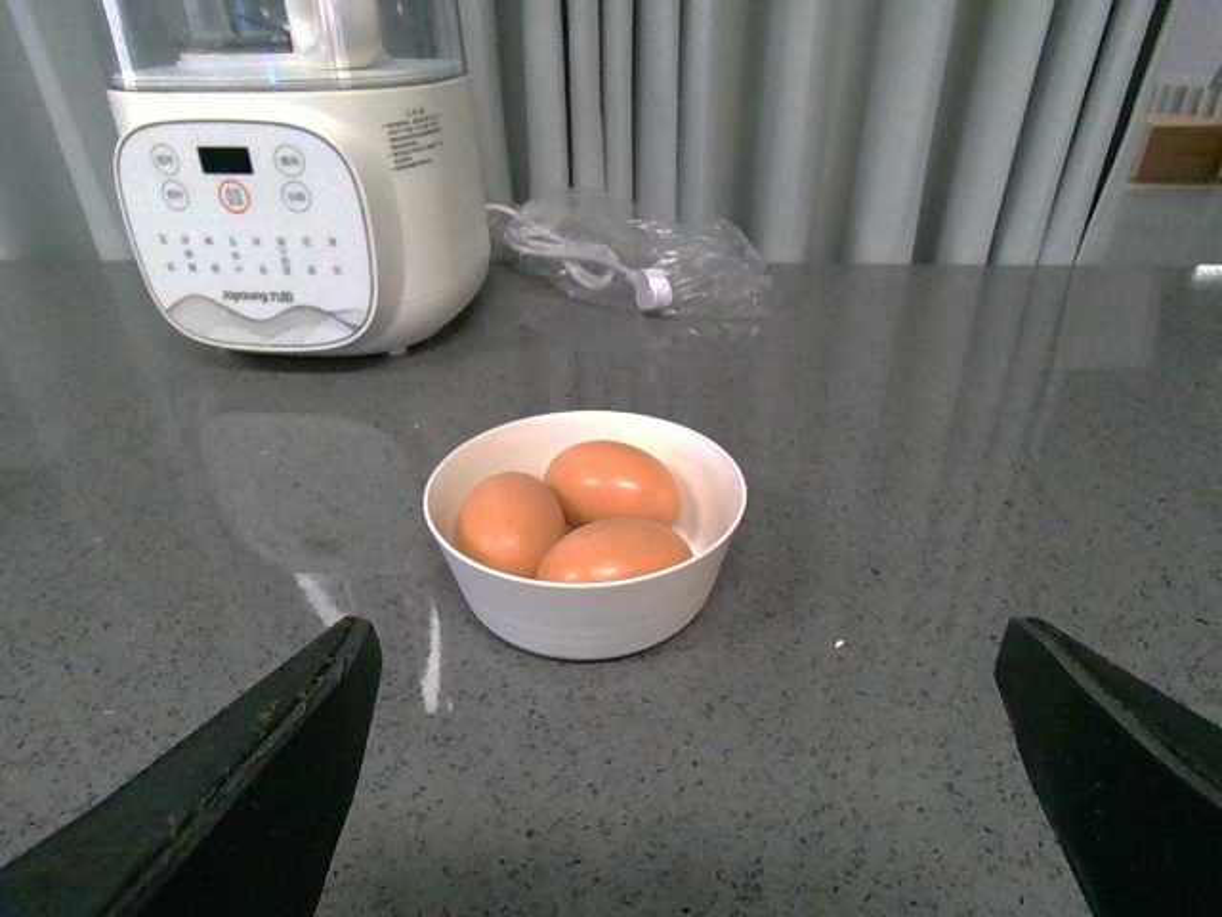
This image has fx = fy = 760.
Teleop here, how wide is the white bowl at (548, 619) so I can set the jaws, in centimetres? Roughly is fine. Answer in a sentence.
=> The span of the white bowl at (548, 619) from edge to edge is 11 centimetres.
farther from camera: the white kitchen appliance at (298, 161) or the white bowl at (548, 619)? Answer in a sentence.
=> As for the white kitchen appliance at (298, 161) and the white bowl at (548, 619), the farther away is the white kitchen appliance.
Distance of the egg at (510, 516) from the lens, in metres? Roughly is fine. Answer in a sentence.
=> The egg at (510, 516) appears at a camera distance of 0.27 metres.
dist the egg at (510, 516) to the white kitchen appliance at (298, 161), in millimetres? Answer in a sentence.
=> The distance separating the egg at (510, 516) and the white kitchen appliance at (298, 161) is roughly 255 millimetres.
